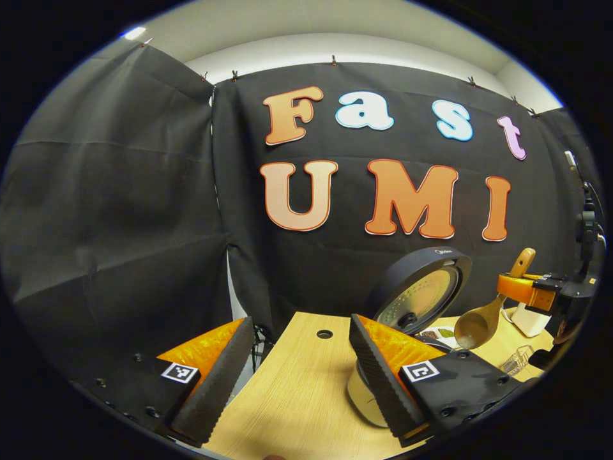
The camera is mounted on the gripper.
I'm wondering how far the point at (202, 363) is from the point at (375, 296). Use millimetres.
About 253 millimetres

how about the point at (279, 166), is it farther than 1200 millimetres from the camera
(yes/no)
No

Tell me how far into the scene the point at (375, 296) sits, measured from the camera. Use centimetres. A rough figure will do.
About 27 centimetres

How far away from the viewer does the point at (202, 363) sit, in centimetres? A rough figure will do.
About 7 centimetres

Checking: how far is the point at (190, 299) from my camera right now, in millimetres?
About 659 millimetres

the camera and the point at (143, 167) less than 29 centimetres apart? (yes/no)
No

